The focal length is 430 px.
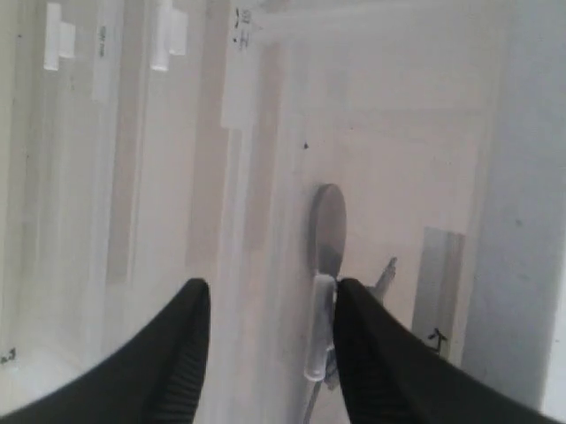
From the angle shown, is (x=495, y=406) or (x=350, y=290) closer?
(x=495, y=406)

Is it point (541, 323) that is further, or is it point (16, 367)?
point (16, 367)

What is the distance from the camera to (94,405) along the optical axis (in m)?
0.062

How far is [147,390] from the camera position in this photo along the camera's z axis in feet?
0.218

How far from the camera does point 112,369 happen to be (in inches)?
2.89

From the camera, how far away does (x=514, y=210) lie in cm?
10.3

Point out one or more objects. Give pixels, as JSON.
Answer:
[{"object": "white tab handle", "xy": [318, 331]}, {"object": "keys", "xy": [329, 231]}]

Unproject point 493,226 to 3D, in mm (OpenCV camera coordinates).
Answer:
(50, 8, 105)

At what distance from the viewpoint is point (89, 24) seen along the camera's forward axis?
0.227m

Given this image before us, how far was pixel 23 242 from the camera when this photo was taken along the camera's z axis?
0.224 metres

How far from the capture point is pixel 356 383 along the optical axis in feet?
0.318

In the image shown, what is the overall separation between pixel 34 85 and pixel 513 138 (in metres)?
0.215

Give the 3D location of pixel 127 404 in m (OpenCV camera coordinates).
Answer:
(-0.022, 0.030, 0.063)

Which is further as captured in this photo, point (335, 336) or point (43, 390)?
point (43, 390)

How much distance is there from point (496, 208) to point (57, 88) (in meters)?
0.215

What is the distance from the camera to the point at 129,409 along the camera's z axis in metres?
0.061

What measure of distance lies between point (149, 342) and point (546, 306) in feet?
0.278
